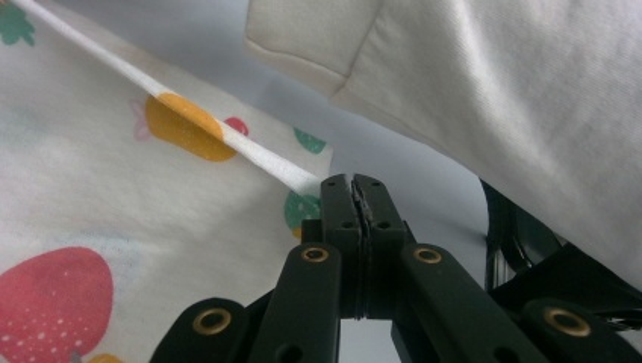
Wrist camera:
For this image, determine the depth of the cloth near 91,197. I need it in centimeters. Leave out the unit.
12.8
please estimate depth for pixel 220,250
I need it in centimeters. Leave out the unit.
13.8
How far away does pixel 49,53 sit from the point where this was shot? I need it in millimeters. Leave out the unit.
138
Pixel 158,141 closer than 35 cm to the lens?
Yes
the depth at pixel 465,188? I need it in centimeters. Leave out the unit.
25.2
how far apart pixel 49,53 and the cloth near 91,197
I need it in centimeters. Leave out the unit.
6.7
